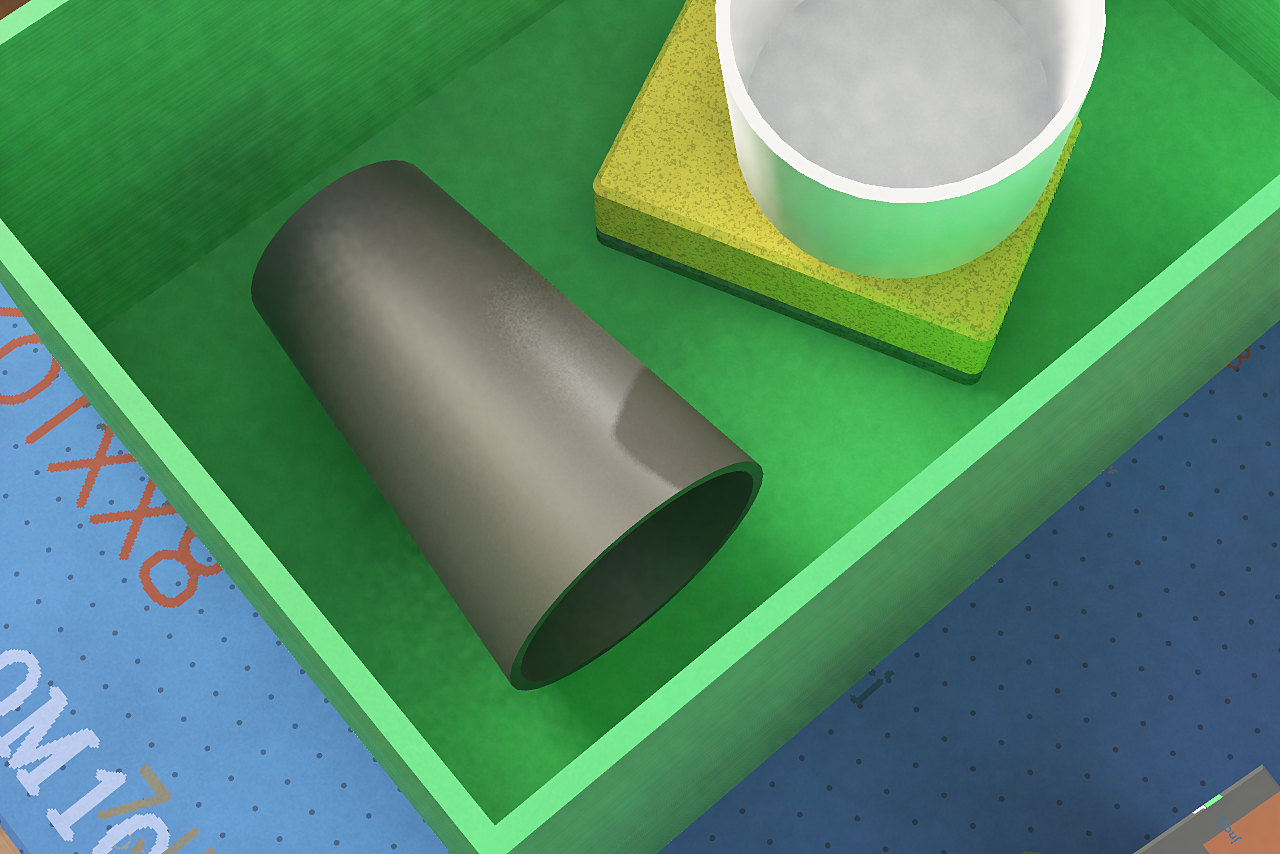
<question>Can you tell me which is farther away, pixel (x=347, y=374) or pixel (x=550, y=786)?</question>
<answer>Looks like pixel (x=347, y=374).</answer>
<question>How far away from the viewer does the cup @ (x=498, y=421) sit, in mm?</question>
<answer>About 413 mm.</answer>
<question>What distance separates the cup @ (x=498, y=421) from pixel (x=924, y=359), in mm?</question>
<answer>Approximately 127 mm.</answer>
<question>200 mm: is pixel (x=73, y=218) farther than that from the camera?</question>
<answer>Yes.</answer>
